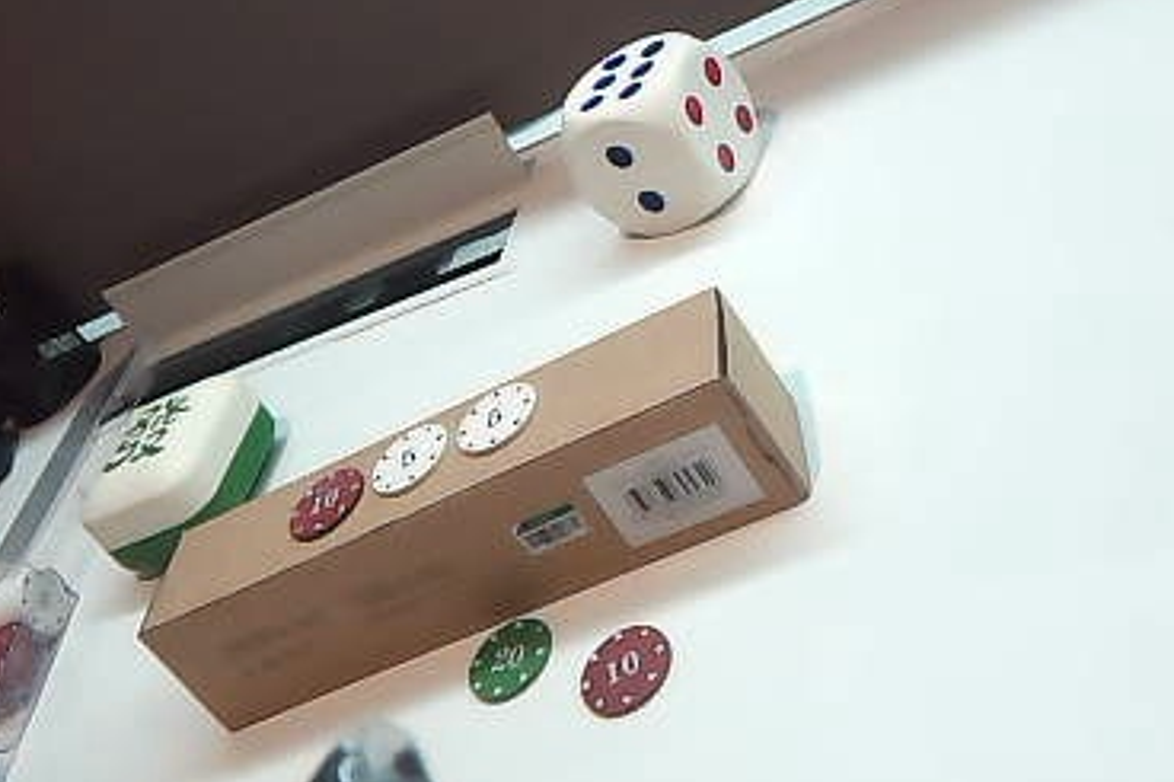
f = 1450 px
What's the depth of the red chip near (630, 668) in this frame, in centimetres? ~54.3 centimetres
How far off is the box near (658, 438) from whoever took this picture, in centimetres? ~55.5 centimetres
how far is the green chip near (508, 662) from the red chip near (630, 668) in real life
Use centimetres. ~6.4 centimetres
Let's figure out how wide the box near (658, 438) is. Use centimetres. ~8.9 centimetres
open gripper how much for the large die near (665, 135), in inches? ~4.1 inches
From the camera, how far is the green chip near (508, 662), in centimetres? ~58.6 centimetres
